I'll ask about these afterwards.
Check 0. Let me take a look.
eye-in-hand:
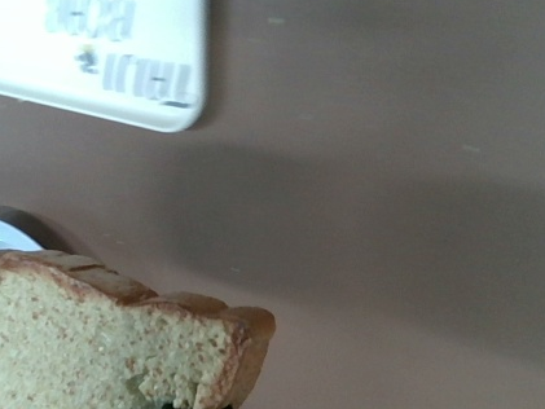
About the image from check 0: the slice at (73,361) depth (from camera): 16.3cm
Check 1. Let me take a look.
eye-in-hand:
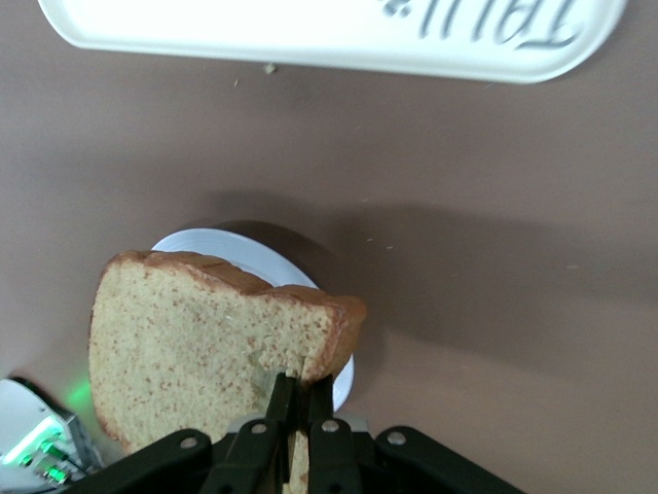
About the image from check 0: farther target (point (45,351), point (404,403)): point (404,403)
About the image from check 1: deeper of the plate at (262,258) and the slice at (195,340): the plate
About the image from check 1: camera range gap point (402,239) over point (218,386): 11.7cm
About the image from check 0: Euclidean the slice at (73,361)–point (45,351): 1.3cm
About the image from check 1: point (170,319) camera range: 18.0cm
